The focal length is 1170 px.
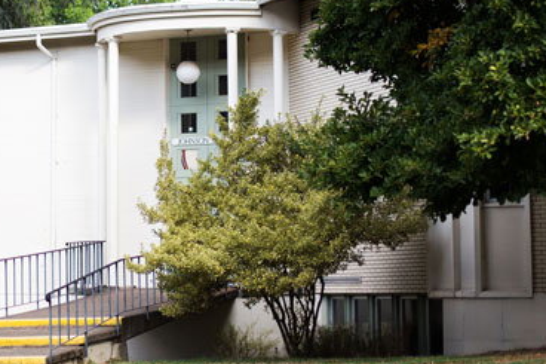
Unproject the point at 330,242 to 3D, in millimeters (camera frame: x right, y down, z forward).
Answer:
(752, 802, 15503)

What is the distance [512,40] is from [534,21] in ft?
1.05

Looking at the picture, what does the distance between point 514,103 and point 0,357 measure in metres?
7.56

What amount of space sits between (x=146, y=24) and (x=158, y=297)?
476 centimetres

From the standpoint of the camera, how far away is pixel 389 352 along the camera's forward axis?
58.8 feet

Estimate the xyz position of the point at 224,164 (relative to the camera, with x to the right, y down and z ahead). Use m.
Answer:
(-0.66, -0.24, 16.06)

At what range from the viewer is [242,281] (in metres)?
15.3

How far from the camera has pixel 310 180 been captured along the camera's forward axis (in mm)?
13392

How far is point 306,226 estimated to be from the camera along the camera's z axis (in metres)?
15.3

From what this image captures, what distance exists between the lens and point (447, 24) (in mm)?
13670

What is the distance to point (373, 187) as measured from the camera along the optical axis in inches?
502

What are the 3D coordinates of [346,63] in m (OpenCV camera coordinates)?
(0.88, -1.43, 14.16)

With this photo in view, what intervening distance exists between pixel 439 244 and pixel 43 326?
5.90 meters

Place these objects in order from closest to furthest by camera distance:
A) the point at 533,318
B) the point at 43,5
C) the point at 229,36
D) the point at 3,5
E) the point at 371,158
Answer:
the point at 371,158 → the point at 533,318 → the point at 229,36 → the point at 3,5 → the point at 43,5

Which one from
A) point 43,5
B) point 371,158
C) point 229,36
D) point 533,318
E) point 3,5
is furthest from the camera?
point 43,5

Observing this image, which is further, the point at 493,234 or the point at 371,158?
the point at 493,234

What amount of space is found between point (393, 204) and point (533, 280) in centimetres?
228

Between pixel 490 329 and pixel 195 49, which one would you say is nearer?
pixel 490 329

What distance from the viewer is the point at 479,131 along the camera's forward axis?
11557mm

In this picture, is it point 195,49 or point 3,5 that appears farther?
point 3,5

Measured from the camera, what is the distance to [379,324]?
727 inches

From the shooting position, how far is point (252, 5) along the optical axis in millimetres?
19474

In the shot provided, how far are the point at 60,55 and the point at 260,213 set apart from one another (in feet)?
25.6
